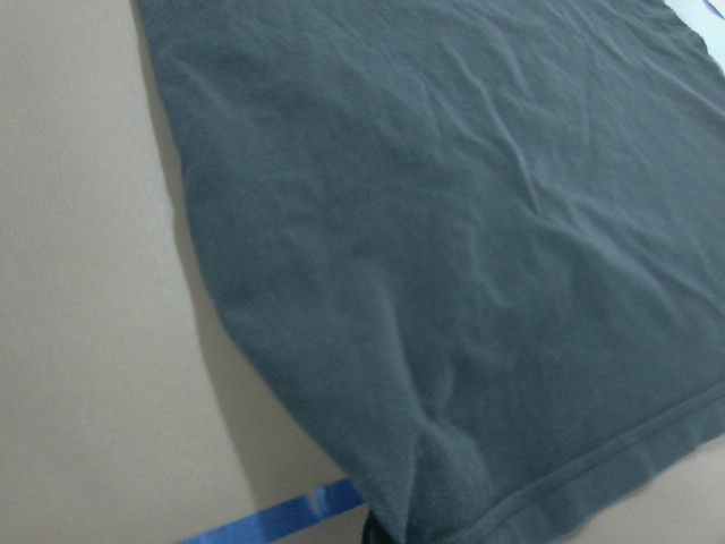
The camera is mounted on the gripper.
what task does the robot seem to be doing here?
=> It seems to be handling a piece of fabric laid out on a flat surface, possibly to fold or straighten it.
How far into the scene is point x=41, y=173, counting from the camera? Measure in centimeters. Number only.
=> 20.5
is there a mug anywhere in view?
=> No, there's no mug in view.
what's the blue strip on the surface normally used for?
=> It looks like tape, which is normally used for marking or sticking things down.
